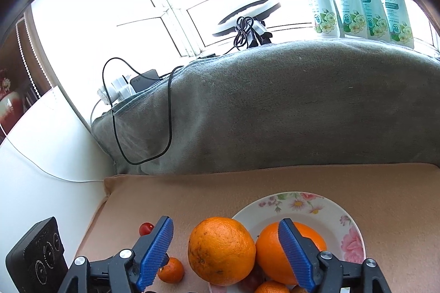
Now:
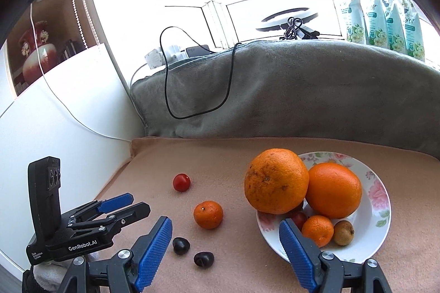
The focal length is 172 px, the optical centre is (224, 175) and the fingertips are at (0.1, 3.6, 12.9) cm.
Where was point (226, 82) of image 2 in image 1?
[167, 121]
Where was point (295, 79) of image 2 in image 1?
[242, 108]
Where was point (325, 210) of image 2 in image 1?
[277, 277]
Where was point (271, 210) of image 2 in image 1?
[215, 283]
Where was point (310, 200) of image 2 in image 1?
[261, 267]
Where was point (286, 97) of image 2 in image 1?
[236, 132]
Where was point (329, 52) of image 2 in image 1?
[283, 62]
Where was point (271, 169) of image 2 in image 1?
[203, 253]
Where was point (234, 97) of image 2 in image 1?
[182, 135]
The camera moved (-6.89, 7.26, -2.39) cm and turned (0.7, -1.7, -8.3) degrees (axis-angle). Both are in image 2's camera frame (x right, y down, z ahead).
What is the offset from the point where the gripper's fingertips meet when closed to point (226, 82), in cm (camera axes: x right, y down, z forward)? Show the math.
In image 1: (167, 121)
Lens distortion: too large to triangulate
Estimated depth: about 27.6 cm
Right of the camera: about 0.4 cm
Down from the camera: about -16.7 cm
From the fingertips = (right, down, depth) - fingertips = (0.4, -16.7, 27.6) - (0.1, 3.6, 12.9) = (0.3, -20.3, 14.7) cm
If I closed now, would that point be between the fingertips? no
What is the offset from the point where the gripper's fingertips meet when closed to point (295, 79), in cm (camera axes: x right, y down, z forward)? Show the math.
In image 1: (242, 108)
Lens distortion: too large to triangulate
Estimated depth: about 21.2 cm
Right of the camera: about 10.7 cm
Down from the camera: about -14.3 cm
From the fingertips = (right, down, depth) - fingertips = (10.7, -14.3, 21.2) - (0.1, 3.6, 12.9) = (10.6, -17.9, 8.3) cm
If I closed now, would that point be between the fingertips? no
